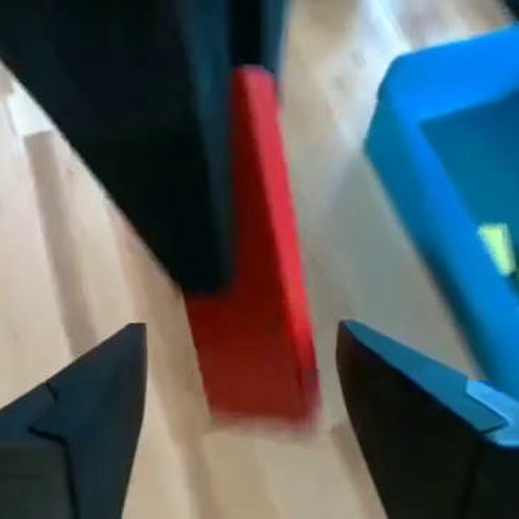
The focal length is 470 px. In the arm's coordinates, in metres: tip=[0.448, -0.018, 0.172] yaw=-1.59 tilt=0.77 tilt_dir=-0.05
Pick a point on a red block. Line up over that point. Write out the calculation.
Red block: pixel (248, 322)
Where the gripper would land: (247, 340)
Gap right in the picture ≈ -0.001 m
Gap up in the picture ≈ 0.001 m
Picture right, in the arm's axes = (cos(yaw), sin(yaw)) = (cos(-1.59), sin(-1.59)) = (-0.019, -1.000)
Picture up, in the arm's axes = (-sin(yaw), cos(yaw)) = (1.000, -0.019)
Move = gap right · picture right + gap up · picture up = -0.001 · (-0.019, -1.000) + 0.001 · (1.000, -0.019) = (0.001, 0.001) m
Target = tip + move = (0.448, -0.018) + (0.001, 0.001) = (0.449, -0.017) m
Distance to move = √(0.001² + 0.001²) = 0.001 m
Already lined up (within 0.02 m)? 0.001 < 0.02, so yes
